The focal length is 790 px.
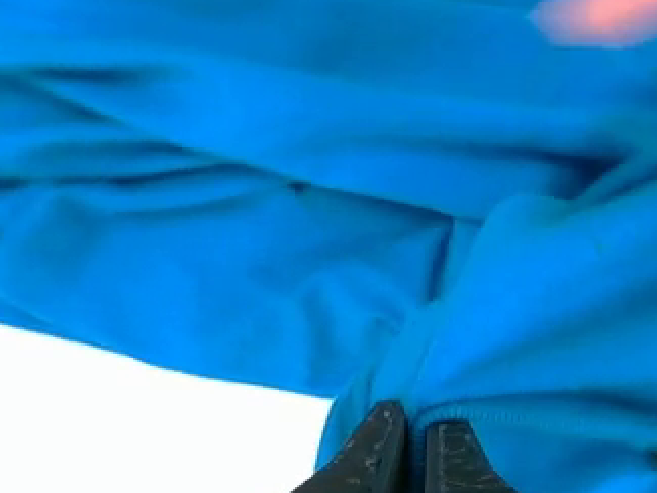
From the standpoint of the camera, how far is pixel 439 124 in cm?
24.8

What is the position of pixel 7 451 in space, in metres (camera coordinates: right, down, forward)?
(-0.125, 0.081, 0.324)

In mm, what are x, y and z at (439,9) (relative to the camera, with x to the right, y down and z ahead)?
(35, -73, 251)

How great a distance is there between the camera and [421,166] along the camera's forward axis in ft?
0.834

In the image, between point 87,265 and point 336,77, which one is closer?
point 336,77

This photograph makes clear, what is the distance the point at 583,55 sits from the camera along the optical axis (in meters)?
0.249

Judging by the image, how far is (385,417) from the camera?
0.130 m

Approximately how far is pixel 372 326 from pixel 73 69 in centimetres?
12.3

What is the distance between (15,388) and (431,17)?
0.688 ft

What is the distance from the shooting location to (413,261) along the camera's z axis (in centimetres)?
26.2

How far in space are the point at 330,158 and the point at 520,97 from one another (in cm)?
6.2

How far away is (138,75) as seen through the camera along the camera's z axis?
0.856 feet

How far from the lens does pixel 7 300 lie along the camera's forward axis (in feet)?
0.991

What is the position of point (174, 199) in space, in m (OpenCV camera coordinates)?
(-0.051, -0.015, 0.282)

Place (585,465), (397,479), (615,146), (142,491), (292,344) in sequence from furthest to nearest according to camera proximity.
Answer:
1. (142,491)
2. (292,344)
3. (615,146)
4. (585,465)
5. (397,479)

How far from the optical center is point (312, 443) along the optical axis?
0.297 meters

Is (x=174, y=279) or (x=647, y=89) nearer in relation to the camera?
(x=647, y=89)

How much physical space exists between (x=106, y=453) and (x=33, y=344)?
5.0cm

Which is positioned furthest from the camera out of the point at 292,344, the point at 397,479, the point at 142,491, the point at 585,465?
the point at 142,491

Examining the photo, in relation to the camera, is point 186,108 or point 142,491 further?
point 142,491

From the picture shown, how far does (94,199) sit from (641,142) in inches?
7.23

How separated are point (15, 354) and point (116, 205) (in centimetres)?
8.0

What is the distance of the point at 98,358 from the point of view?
1.024 ft
